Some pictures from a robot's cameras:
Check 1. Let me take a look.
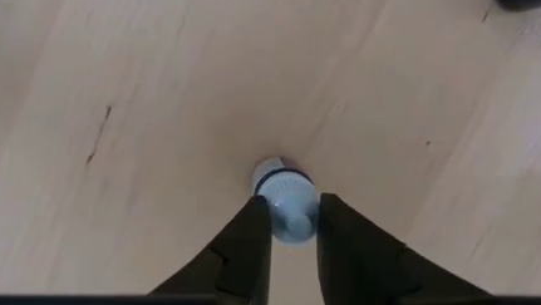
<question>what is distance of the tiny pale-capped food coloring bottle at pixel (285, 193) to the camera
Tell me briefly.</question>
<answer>That's 0.106 m.</answer>
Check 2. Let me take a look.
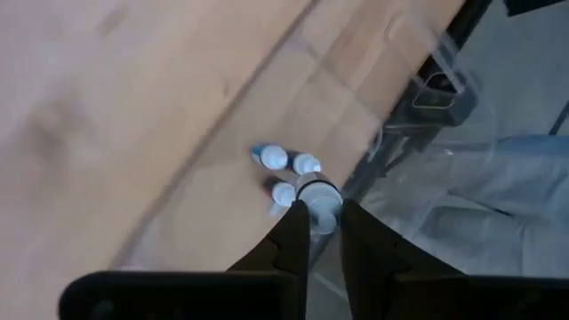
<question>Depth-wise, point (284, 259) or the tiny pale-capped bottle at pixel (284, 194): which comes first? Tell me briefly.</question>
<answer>Point (284, 259) is nearer.</answer>
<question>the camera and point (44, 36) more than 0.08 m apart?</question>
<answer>Yes</answer>
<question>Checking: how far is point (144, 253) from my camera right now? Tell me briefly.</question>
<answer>Its depth is about 0.227 m.</answer>
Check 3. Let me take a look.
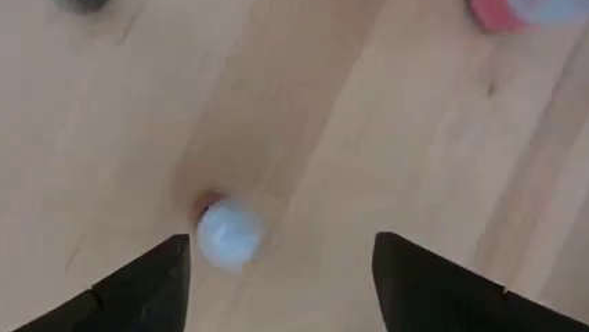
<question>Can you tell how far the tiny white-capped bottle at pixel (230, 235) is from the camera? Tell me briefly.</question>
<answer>The depth is 0.135 m.</answer>
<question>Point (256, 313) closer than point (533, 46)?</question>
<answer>Yes</answer>
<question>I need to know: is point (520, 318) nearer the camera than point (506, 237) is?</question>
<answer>Yes</answer>
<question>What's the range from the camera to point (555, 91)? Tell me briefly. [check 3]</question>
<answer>That's 0.217 m.</answer>
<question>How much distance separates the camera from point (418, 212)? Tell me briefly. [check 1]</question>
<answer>It's 0.147 m away.</answer>
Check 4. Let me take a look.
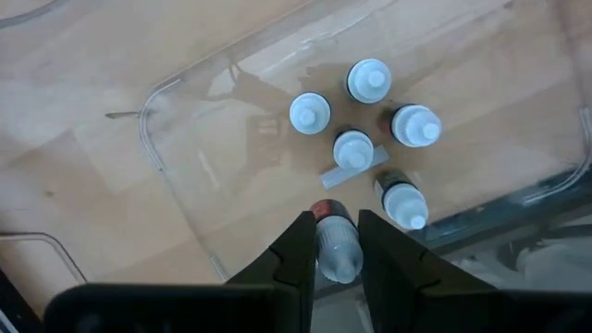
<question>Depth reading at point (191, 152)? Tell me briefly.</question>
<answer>Roughly 0.178 m from the viewpoint.</answer>
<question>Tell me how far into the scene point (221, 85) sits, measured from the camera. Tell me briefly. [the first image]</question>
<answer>The camera is 0.133 m from point (221, 85).</answer>
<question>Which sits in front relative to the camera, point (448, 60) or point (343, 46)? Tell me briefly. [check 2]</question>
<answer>Looks like point (343, 46).</answer>
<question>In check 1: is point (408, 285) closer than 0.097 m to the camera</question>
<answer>Yes</answer>
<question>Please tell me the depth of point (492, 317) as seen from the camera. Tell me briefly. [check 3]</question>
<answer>Roughly 0.068 m.</answer>
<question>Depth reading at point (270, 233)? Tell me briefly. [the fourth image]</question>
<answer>I'd say 0.187 m.</answer>
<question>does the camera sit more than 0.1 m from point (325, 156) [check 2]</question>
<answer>Yes</answer>
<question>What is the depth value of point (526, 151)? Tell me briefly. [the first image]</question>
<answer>Somewhere near 0.147 m.</answer>
